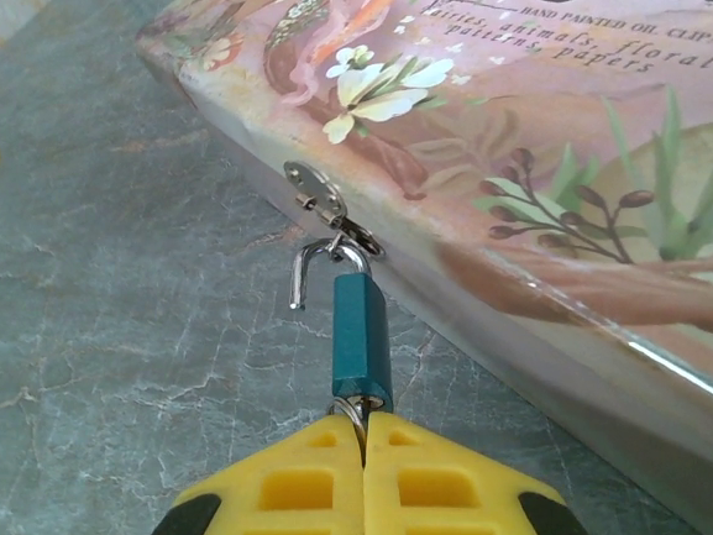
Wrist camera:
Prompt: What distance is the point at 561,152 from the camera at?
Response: 8.3 cm

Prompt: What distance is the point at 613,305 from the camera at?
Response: 6.6 cm

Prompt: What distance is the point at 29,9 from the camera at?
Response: 61.6 cm

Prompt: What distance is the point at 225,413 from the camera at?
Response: 18.2 cm

